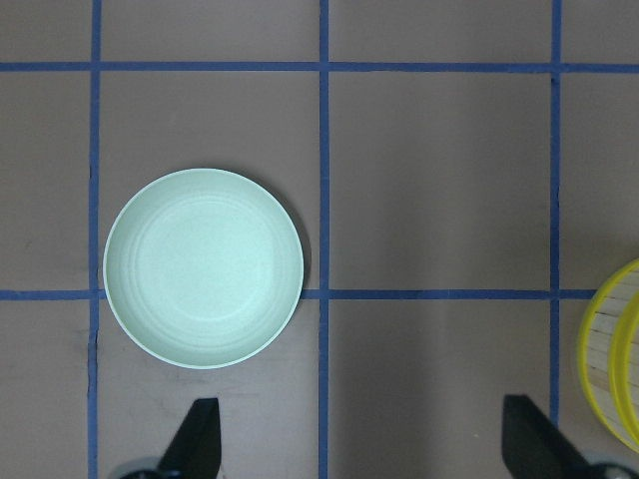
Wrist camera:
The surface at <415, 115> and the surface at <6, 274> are four hundred sixty-seven millimetres apart.
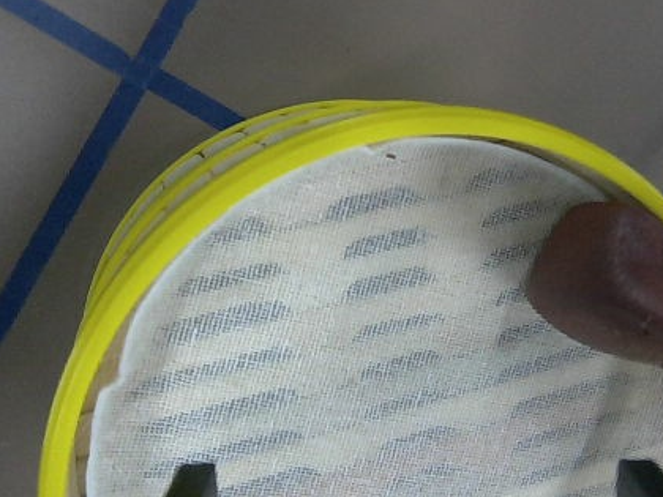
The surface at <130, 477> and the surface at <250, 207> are ninety-one millimetres apart.
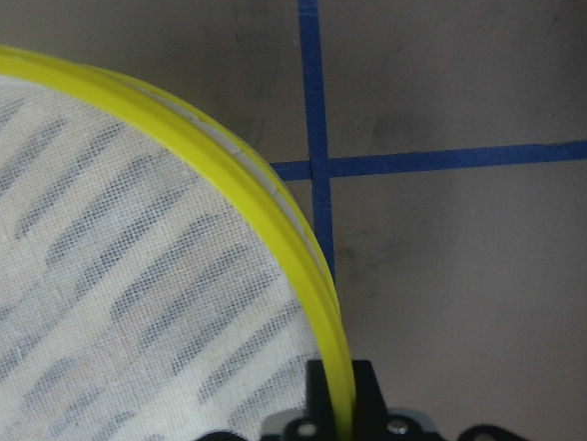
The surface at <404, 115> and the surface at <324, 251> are eighty-three millimetres apart.
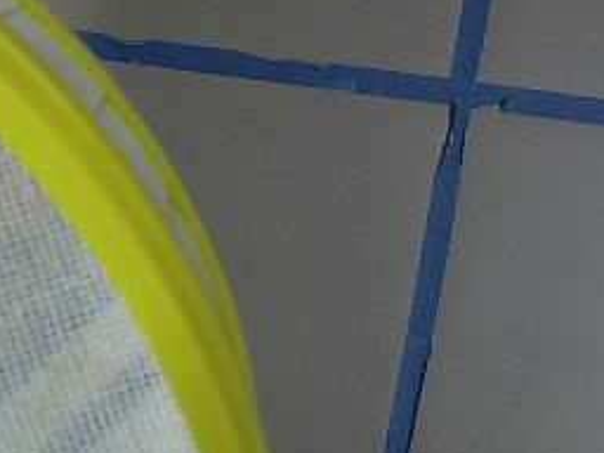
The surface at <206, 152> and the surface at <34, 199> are two hundred forty-three millimetres apart.
